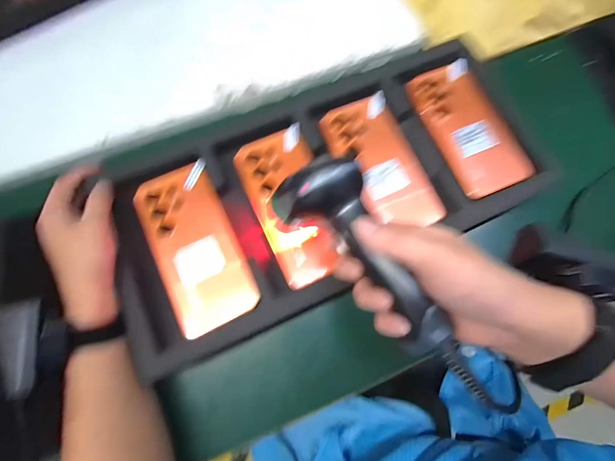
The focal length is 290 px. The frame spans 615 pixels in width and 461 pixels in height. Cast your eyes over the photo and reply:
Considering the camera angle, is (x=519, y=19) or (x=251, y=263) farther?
(x=519, y=19)

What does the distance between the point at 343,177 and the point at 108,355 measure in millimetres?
265

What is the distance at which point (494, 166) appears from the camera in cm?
33.8

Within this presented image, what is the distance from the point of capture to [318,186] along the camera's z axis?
0.213m

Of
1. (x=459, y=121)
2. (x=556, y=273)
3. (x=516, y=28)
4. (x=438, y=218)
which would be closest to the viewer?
(x=556, y=273)

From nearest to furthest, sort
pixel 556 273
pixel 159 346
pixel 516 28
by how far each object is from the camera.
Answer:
pixel 556 273
pixel 159 346
pixel 516 28

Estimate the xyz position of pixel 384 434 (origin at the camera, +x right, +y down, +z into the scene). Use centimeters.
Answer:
(10.5, 27.9, 39.9)

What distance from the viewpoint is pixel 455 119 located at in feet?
1.160

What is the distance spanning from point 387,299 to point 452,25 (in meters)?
0.476

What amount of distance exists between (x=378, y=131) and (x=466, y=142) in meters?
0.105

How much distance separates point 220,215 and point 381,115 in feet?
0.729

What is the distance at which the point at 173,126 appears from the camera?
0.375m

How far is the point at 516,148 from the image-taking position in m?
0.342

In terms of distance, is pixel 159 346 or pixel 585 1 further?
pixel 585 1

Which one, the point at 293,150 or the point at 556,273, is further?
the point at 293,150

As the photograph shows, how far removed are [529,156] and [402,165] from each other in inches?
6.01

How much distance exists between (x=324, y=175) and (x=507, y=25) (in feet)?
1.585

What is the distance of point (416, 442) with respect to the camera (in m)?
0.339

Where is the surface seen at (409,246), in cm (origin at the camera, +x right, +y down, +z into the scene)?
(6.3, 1.0, 18.1)

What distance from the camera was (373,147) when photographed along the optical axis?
0.342 meters

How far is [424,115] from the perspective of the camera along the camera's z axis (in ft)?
1.177

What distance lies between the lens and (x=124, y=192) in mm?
313

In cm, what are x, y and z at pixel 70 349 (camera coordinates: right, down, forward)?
(-20.2, 10.2, 25.2)
